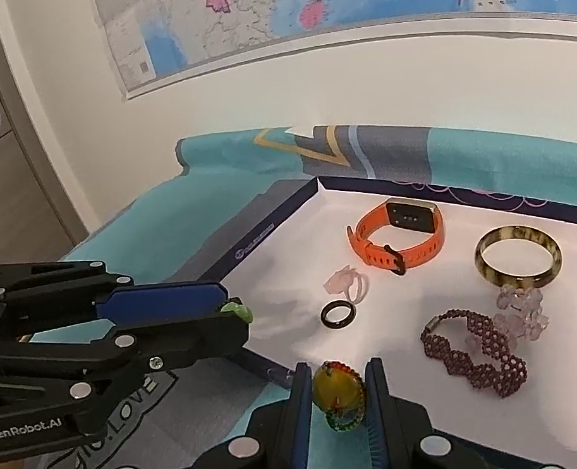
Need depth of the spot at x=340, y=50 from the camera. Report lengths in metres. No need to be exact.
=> ~0.38m
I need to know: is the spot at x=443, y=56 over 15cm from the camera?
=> yes
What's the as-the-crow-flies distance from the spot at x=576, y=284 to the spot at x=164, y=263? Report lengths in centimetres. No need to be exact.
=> ~36cm
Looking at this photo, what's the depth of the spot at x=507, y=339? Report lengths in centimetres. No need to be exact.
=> ~17cm
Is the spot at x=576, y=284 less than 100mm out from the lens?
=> no
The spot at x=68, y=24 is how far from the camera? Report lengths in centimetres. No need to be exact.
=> ~72cm
